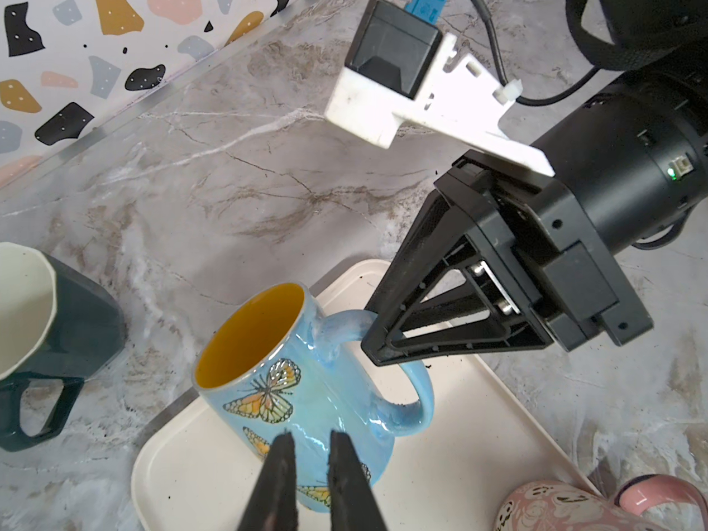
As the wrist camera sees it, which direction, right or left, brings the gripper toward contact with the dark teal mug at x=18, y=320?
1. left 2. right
1
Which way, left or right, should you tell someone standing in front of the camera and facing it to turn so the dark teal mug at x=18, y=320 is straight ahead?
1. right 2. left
1
